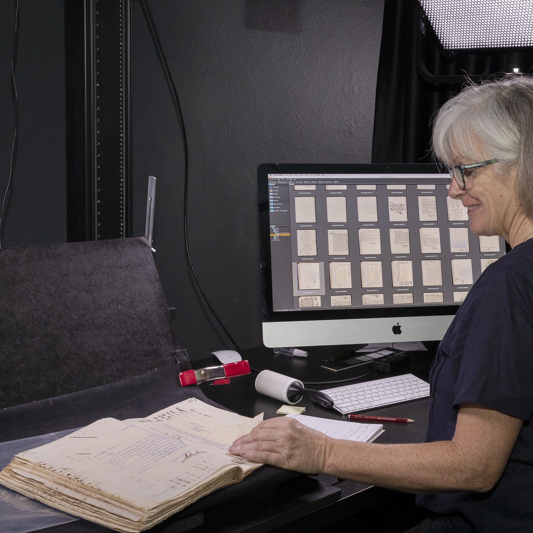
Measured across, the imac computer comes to 0.59 m.
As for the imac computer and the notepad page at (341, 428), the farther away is the imac computer.
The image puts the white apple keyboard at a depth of 1.89 m.
